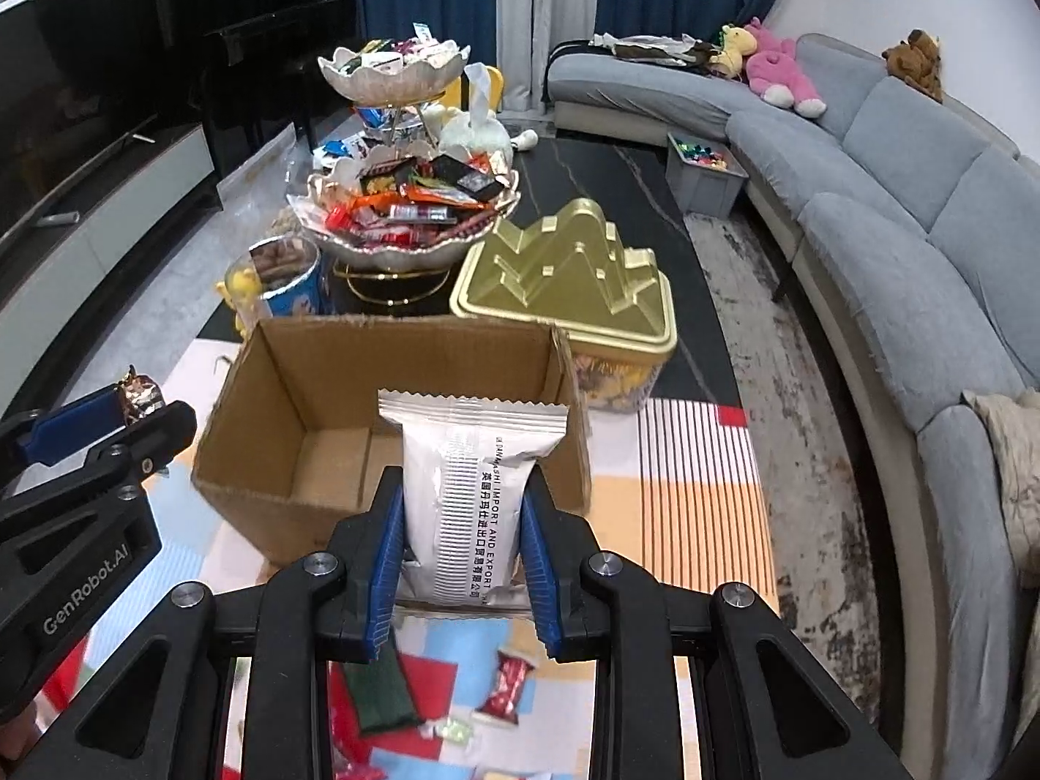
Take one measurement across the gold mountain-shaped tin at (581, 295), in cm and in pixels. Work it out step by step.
Real size: about 19.0 cm
Edge pixels: (489, 234), (670, 355)
Apparent size = sqrt((670 - 489)^2 + (355 - 234)^2) = 218 px
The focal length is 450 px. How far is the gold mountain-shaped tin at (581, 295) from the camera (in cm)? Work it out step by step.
Depth = focal length * real size / apparent size = 450 * 19.0 / 218 = 39.2 cm
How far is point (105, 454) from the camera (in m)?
0.103
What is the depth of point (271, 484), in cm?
33.9
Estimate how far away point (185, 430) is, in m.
0.146
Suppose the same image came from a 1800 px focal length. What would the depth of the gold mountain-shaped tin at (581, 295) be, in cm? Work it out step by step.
Depth = focal length * real size / apparent size = 1800 * 19.0 / 218 = 156.9 cm
